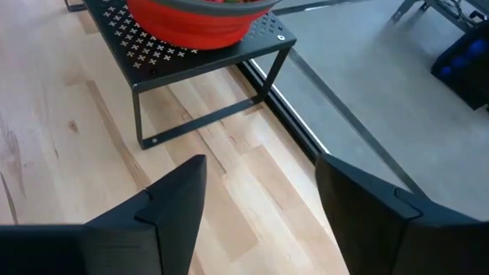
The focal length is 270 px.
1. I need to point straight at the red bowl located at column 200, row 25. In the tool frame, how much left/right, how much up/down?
4.6 cm left, 5.1 cm up.
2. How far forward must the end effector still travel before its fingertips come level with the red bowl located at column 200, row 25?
~15.9 cm.
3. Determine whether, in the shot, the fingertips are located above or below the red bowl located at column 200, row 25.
Below.
